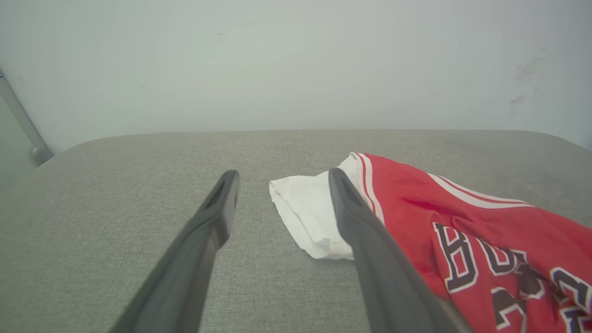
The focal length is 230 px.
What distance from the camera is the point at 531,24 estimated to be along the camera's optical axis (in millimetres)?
532

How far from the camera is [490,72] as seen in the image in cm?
59.4

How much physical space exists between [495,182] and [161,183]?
461 mm

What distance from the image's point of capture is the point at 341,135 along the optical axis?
17.20 inches

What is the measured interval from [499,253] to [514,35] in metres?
0.676

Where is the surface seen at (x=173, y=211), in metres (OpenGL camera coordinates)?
(-0.138, -0.058, -0.255)

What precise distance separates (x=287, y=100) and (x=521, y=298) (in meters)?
0.545

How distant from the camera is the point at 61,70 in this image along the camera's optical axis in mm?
513

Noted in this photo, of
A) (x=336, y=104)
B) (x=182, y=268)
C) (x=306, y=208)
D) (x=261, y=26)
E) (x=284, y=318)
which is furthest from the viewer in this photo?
(x=336, y=104)

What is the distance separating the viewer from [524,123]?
0.692m

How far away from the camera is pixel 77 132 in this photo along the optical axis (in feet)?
1.980

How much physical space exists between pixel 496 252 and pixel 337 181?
0.182m

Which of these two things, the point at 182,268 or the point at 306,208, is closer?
the point at 182,268

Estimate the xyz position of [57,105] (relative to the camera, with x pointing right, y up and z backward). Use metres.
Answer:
(-0.620, 0.143, -0.558)

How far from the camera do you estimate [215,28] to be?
0.495 meters

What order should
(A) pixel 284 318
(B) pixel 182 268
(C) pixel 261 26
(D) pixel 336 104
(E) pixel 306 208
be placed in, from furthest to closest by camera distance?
(D) pixel 336 104 > (C) pixel 261 26 > (E) pixel 306 208 > (A) pixel 284 318 > (B) pixel 182 268

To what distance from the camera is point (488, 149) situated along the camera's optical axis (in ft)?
1.300

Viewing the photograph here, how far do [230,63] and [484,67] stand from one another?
2.199ft

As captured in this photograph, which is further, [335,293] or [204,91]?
[204,91]

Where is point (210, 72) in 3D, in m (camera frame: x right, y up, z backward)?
(-0.205, 0.213, -0.546)

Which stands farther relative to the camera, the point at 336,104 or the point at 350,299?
the point at 336,104

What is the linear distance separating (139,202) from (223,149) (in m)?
0.149

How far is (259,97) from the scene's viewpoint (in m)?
0.587
